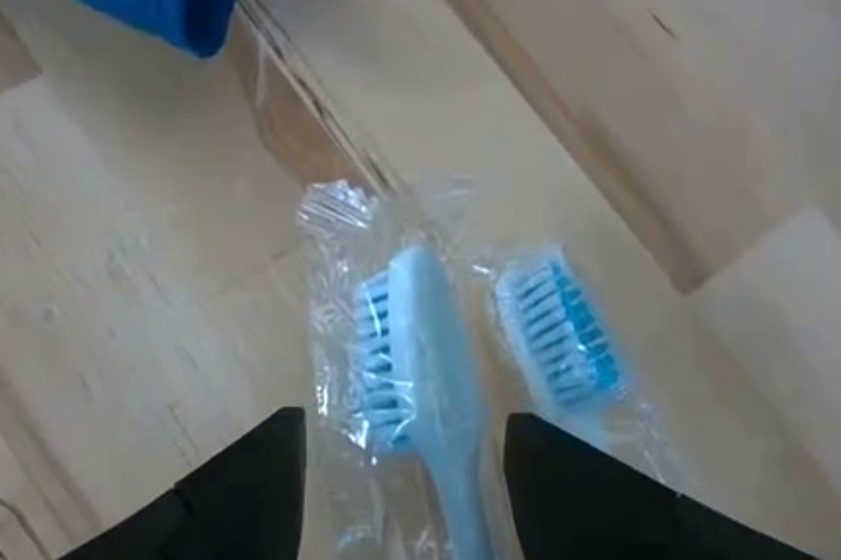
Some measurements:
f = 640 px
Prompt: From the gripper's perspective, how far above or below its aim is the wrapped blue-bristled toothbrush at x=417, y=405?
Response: 0.3 centimeters up.

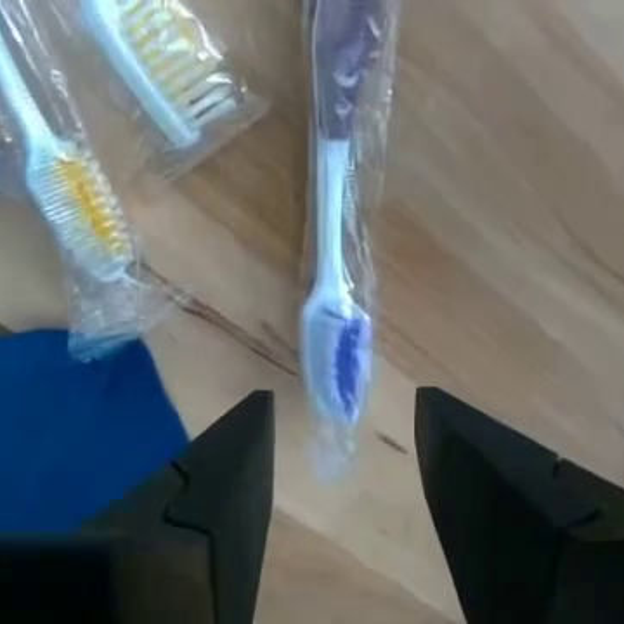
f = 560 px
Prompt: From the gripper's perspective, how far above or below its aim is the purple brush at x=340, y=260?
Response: 2.2 centimeters up.

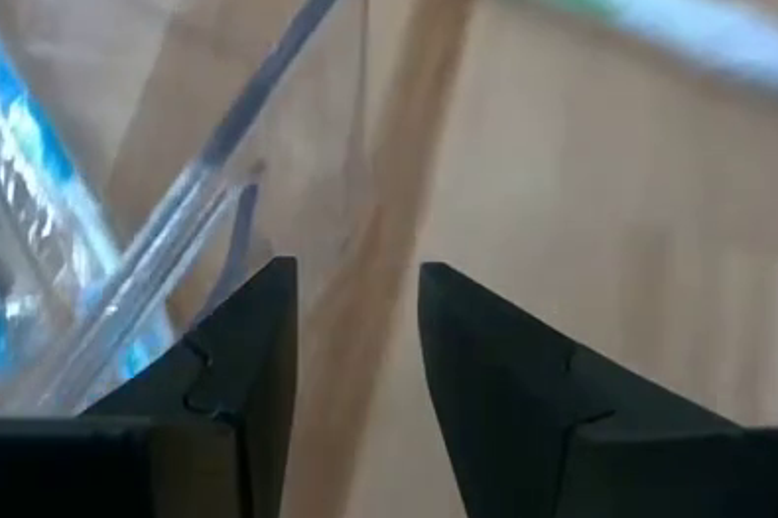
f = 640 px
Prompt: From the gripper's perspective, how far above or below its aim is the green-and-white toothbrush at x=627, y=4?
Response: 4.4 centimeters up.

